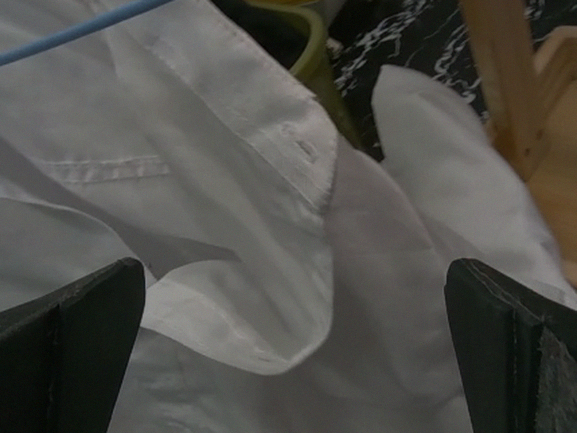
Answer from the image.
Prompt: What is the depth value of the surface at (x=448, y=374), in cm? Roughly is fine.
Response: 25

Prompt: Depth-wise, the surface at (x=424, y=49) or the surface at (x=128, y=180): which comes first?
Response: surface at (x=128, y=180)

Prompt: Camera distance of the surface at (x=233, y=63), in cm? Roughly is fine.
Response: 17

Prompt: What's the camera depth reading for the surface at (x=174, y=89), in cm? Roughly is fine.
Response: 20

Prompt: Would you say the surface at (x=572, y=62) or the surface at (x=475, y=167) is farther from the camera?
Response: surface at (x=572, y=62)

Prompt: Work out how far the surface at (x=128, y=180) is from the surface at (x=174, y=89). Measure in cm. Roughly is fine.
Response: 4

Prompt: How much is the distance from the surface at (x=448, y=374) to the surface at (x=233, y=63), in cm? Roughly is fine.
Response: 18

